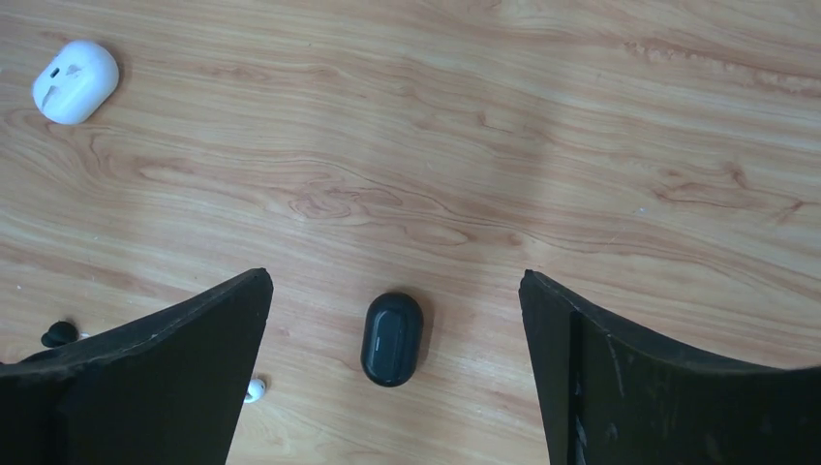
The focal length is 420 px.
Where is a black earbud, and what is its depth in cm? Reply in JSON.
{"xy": [60, 334], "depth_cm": 33.4}
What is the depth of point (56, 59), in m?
0.29
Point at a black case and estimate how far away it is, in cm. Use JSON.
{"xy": [392, 339], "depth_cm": 27.9}
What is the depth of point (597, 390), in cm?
8.4
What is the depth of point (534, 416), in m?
0.29
